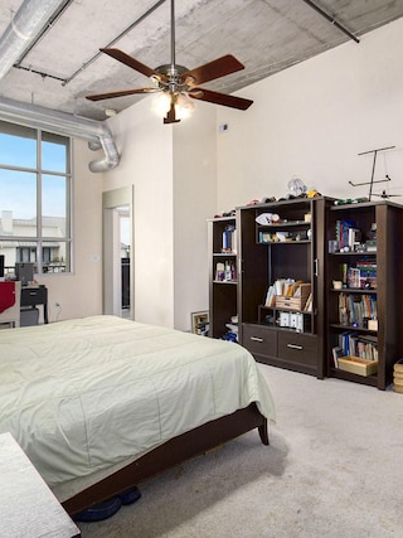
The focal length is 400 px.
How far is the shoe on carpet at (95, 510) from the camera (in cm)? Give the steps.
Endpoints: (74, 521), (121, 501)
True span ≈ 22.6 cm
Span in the image = √((121 - 74)² + (521 - 501)²) = 51 px
Distance from the camera = focal length × true span / span in the image = 400 × 22.6 / 51 = 177.3 cm
